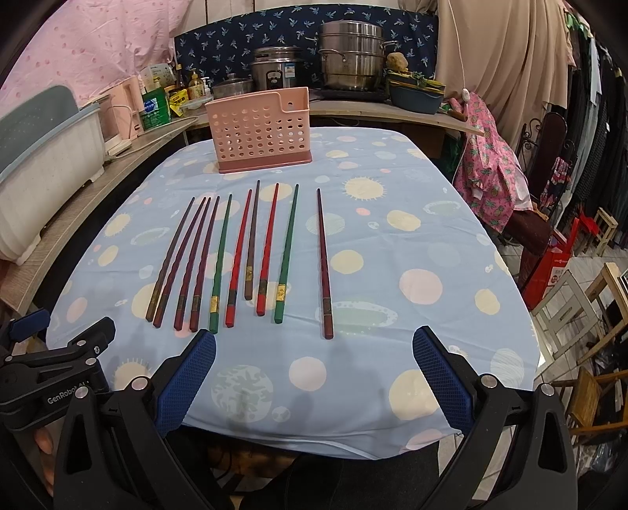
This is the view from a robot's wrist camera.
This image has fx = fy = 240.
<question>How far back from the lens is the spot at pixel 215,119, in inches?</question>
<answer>~14.0in</answer>
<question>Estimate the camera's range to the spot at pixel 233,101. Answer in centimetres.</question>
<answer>~33.0cm</answer>
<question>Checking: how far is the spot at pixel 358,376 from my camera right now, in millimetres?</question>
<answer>~178mm</answer>
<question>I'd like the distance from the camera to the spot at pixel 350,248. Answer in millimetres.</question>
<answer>~277mm</answer>
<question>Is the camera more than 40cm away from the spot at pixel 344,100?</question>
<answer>yes</answer>
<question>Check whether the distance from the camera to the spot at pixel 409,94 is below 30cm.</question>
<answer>no</answer>
